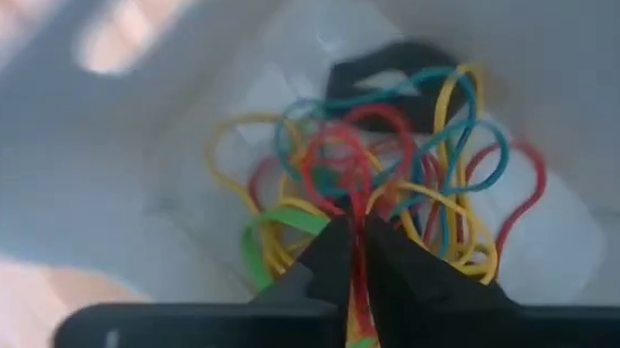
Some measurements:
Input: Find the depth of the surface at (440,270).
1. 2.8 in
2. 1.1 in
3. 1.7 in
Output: 1
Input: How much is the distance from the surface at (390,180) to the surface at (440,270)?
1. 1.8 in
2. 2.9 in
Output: 2
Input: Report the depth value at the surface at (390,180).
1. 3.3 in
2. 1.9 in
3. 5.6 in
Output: 3
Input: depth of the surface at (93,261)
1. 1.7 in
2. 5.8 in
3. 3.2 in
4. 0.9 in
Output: 2
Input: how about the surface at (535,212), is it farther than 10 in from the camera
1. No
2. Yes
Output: 1
